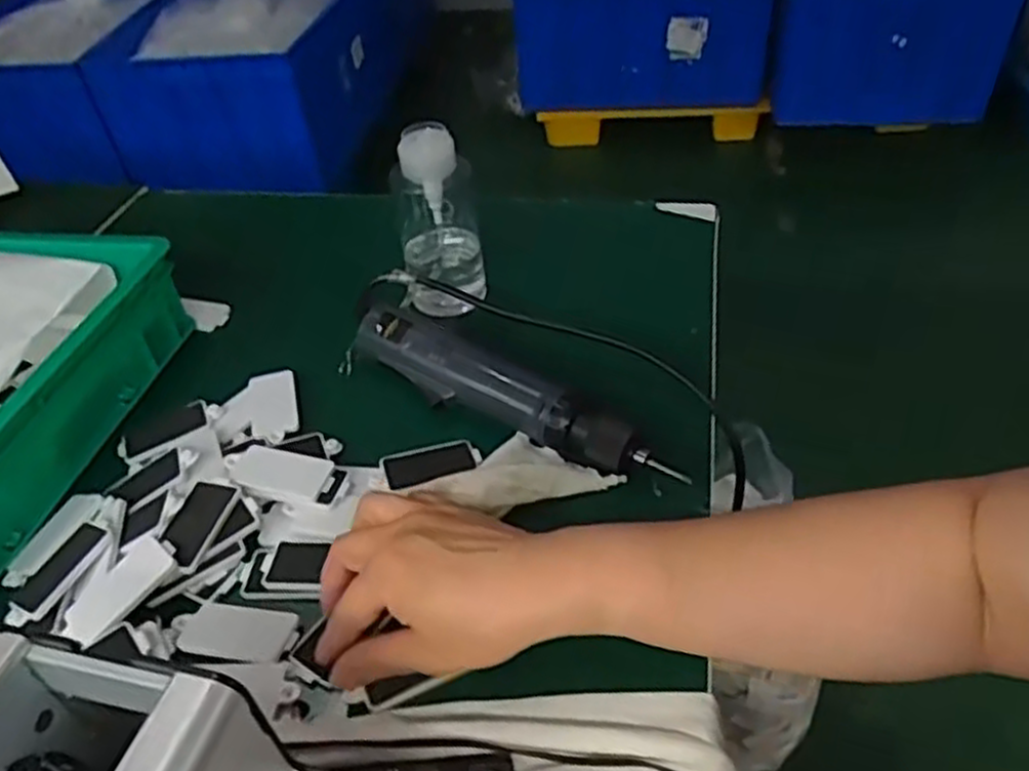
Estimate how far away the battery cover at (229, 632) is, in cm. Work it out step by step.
Edges: (181, 626), (296, 640)
Real size across the view ≈ 6.3 cm
Size in pixels = √((296 - 181)² + (640 - 626)²) = 116 px
Focal length ≈ 790 px
Depth = focal length · real size / size in pixels = 790 · 6.3 / 116 = 42.9 cm
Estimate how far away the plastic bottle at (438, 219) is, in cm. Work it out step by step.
Edges: (421, 121), (452, 316)
Real size across the view ≈ 15.4 cm
Size in pixels = √((452 - 421)² + (316 - 121)²) = 197 px
Depth = focal length · real size / size in pixels = 790 · 15.4 / 197 = 61.8 cm
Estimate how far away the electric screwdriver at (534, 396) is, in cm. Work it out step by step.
Edges: (364, 313), (688, 484)
Real size across the view ≈ 24.5 cm
Size in pixels = √((688 - 364)² + (484 - 313)²) = 366 px
Depth = focal length · real size / size in pixels = 790 · 24.5 / 366 = 52.9 cm
